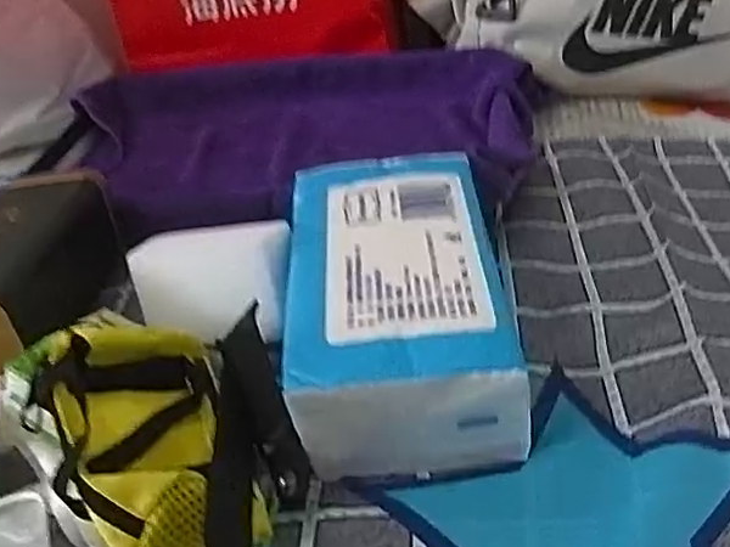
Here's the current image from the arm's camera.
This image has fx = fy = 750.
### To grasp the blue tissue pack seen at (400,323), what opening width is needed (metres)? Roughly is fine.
That'd be about 0.09 metres.

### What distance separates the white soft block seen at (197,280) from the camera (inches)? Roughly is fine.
About 13 inches.

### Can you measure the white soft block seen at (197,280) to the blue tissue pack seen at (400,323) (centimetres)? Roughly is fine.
Around 11 centimetres.

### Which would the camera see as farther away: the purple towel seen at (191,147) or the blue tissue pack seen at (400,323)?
The purple towel, it's more distant.

